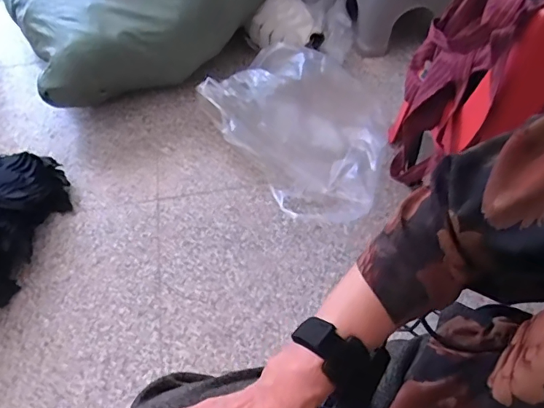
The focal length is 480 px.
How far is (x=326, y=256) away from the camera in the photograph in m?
1.084

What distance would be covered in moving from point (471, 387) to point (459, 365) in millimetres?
48

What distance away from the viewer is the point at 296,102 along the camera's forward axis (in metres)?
1.226

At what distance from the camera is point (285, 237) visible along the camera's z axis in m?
1.120

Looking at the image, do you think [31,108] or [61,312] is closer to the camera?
[61,312]

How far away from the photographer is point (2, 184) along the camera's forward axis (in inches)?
43.02

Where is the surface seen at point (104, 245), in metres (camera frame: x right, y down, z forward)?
(-0.401, 0.100, 1.126)

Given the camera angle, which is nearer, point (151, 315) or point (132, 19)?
point (151, 315)

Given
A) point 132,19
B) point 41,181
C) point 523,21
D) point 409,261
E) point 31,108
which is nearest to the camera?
point 409,261

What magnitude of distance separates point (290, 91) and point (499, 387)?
1.032m

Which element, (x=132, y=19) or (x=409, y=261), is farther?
(x=132, y=19)

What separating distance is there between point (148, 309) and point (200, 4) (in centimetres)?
84.6

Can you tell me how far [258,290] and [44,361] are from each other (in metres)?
0.474

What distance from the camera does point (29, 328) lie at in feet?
3.287

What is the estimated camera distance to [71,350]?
0.976 m

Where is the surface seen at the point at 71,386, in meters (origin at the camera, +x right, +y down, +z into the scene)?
(-0.406, 0.369, 0.928)

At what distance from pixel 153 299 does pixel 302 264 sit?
341mm

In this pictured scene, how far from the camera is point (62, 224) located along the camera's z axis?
1174 mm

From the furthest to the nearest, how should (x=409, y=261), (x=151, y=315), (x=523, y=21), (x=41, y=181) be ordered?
(x=41, y=181) → (x=151, y=315) → (x=523, y=21) → (x=409, y=261)

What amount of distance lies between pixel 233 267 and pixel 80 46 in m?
0.676

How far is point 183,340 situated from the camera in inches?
38.26

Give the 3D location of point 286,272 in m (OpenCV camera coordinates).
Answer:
(0.032, 0.155, 1.064)

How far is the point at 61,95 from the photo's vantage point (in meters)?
1.255
